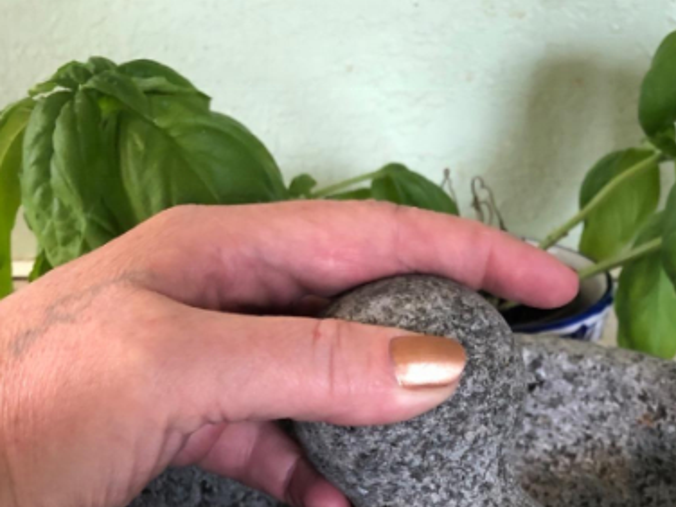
[request] Let me know the depth of the stone pestle. Answer in millimetres.
[reply] Around 374 mm.
[request] Okay, how far behind the spot at 173,175 does the blue and white ceramic pot at 574,313 sit? Answer in millimetres.
[reply] Around 101 mm.
[request] Can you tell me which is farther away, the spot at 266,13 or the spot at 437,444?
[reply] The spot at 266,13.
[request] Is it more than 770 mm from the camera to the spot at 175,47?
[reply] No.
[request] Please estimate how far the stone pestle at 450,504 lies from the blue and white ceramic pot at 574,313. Answer in millimetres.
[reply] Around 153 mm.
